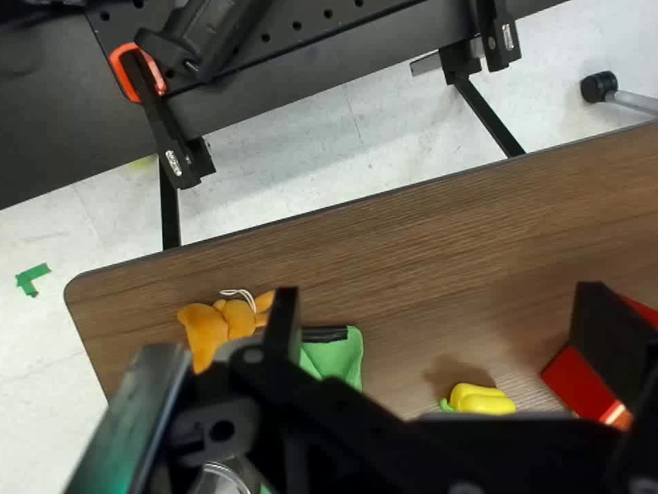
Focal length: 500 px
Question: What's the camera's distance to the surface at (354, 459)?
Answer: ~82 mm

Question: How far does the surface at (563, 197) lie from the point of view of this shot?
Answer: ~460 mm

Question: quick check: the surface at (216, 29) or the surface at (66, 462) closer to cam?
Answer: the surface at (216, 29)

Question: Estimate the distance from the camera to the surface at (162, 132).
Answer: ~382 mm

